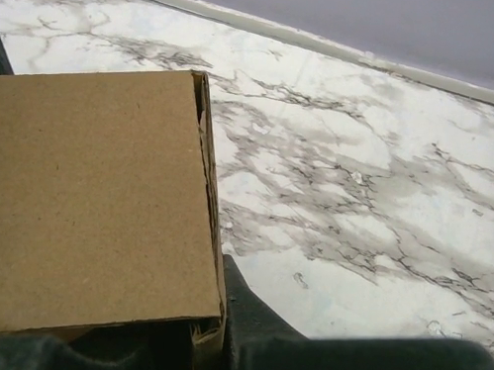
The box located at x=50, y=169 on the left side of the tool?
Yes.
